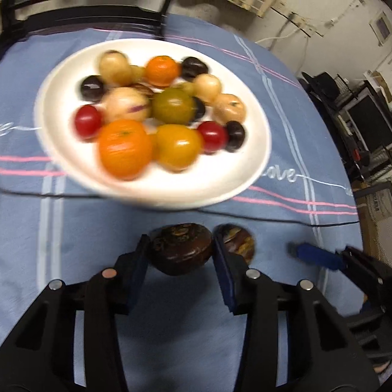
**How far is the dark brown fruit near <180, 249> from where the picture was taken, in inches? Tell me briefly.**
The depth is 4.0 inches.

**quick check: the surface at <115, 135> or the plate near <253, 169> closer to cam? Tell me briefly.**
The surface at <115, 135> is nearer.

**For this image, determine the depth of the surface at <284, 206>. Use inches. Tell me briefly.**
That's 8.2 inches.

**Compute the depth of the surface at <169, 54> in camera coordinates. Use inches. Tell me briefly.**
Depth: 8.3 inches.

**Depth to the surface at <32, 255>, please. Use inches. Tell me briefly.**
It's 3.8 inches away.

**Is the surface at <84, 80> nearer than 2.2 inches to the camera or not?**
No

